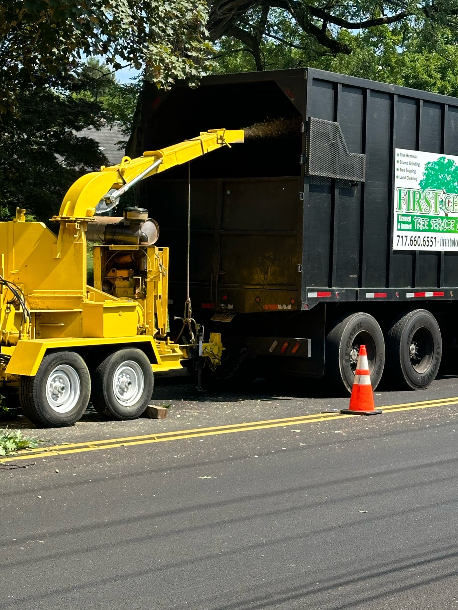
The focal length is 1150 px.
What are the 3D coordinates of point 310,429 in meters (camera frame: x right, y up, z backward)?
(0.85, -1.29, -11.94)

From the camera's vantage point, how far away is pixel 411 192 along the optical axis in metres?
15.5

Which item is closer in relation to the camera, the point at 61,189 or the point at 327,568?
the point at 327,568

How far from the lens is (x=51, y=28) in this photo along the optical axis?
13313 mm

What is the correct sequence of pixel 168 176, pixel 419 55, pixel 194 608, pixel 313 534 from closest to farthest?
pixel 194 608
pixel 313 534
pixel 168 176
pixel 419 55

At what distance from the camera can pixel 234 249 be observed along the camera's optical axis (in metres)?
14.4

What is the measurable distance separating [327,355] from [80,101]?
12755 millimetres

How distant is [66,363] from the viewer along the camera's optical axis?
11536 millimetres

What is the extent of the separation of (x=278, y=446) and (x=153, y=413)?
6.95ft

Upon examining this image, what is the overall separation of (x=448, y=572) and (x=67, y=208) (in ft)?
21.4

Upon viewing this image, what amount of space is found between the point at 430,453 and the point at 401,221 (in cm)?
530

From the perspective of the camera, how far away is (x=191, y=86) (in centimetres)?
1467

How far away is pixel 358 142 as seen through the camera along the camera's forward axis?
14.5 m

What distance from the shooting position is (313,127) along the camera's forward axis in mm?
13738

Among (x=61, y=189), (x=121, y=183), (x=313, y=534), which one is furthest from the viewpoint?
(x=61, y=189)

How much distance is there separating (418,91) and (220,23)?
36.7 ft

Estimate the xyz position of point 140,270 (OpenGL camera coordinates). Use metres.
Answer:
(-1.01, 0.39, -13.12)

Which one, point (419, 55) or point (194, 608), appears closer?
point (194, 608)

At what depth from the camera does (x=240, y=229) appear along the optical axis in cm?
1431

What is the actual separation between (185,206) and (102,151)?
14.1 metres

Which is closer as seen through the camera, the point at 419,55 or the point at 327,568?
the point at 327,568

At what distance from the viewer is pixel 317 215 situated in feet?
45.8

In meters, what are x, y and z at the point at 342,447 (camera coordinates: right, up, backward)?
(1.07, -1.35, -10.91)
